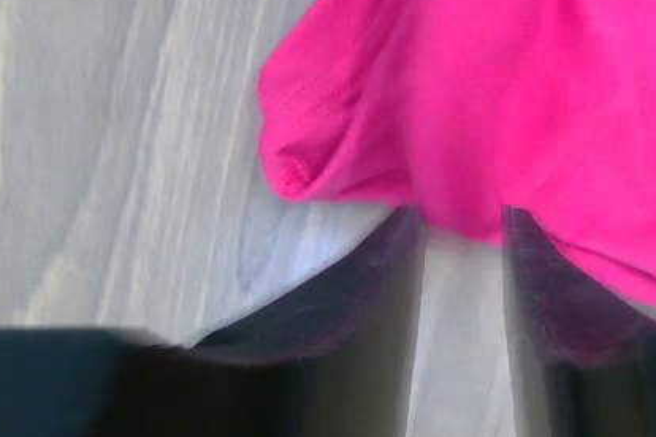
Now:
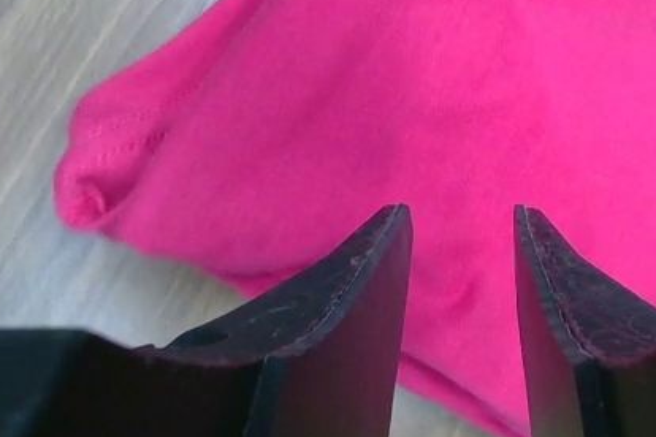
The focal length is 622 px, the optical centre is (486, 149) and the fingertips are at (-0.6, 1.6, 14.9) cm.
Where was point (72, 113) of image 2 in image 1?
[256, 88]
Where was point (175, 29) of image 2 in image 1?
out of view
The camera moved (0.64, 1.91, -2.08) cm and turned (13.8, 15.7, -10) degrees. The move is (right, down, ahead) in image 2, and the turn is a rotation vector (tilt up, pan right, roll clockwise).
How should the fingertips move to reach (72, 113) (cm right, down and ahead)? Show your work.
In image 1: (256, 88)
Lens distortion: small
Corrected for the turn = (256, 88) rotated by (-13.8, -15.7, 10) degrees = (39, 179)
Disparity in y = 179 - 113 = 66 px
Pixels from centre = 179 - 149 = 30 px
Depth = (focal length · move down - pixels from centre · move ahead) / disparity = (622 · 1.91 - 30 · (-2.08)) / 66 = (1188.02 - (-62.4)) / 66 = 1250.42 / 66 = 18.9 cm
Right of the camera ≈ -12.8 cm
Down from the camera ≈ -1.1 cm
Offset = (right, down, depth) - fingertips = (-12.8, -1.1, 18.9) - (-0.6, 1.6, 14.9) = (-12.2, -2.7, 4.0) cm
Between the fingers? no
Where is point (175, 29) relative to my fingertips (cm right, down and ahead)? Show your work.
In image 1: out of view, so can't triangulate
Depth ≈ 20.8 cm
Right of the camera = (x - centre x) · depth / focal length = (175 - 486) · 20.8 / 622 = -10.4 cm
Down from the camera = (y - centre y) · depth / focal length = (29 - 149) · 20.8 / 622 = -4.0 cm
Offset = (right, down, depth) - fingertips = (-10.4, -4.0, 20.8) - (-0.6, 1.6, 14.9) = (-9.8, -5.6, 5.9) cm
Between the fingers? no
